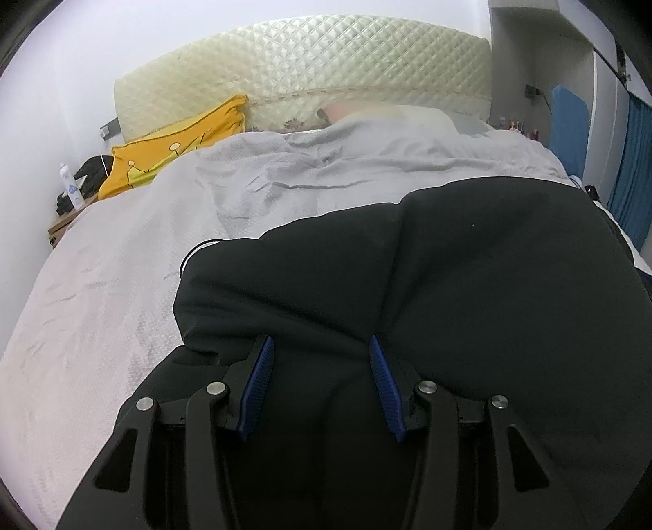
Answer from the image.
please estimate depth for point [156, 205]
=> About 40.1 cm from the camera.
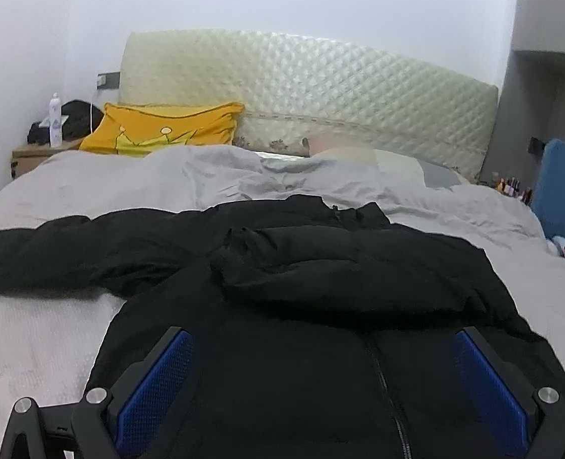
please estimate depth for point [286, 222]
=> About 54.3 cm from the camera.
